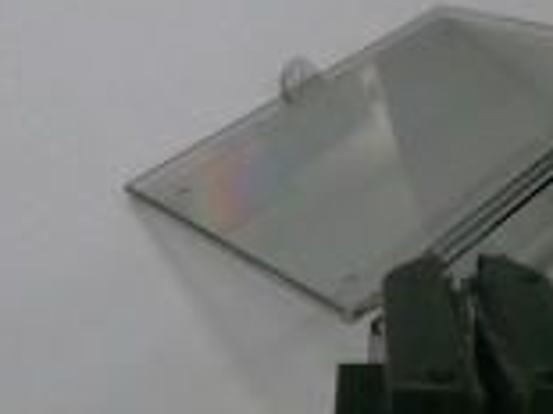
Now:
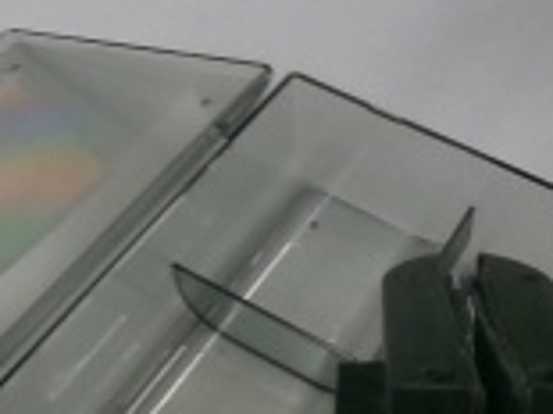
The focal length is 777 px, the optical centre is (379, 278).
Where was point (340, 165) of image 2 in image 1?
out of view
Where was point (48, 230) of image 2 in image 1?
[477, 144]
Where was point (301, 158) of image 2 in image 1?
out of view
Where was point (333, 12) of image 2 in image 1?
out of view
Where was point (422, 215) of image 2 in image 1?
out of view
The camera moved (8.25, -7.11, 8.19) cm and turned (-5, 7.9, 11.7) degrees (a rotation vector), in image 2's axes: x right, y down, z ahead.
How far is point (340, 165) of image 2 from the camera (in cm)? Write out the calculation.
Match in image 1: out of view, so can't triangulate
Depth by eye: about 23.8 cm
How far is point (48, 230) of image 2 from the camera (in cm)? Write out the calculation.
Match in image 1: (477, 144)
Lens distortion: small
Corrected for the turn = (477, 144) rotated by (5, -7.9, -11.7) degrees = (334, 68)
Shift in x = 334 - 48 = 286 px
Pixels from centre = 334 - 379 = -45 px
Depth = (focal length * move right - pixels from centre * move ahead) / shift = (777 * 8.25 - (-45) * 8.19) / 286 = (6410.25 - (-368.55)) / 286 = 6778.8 / 286 = 23.7 cm
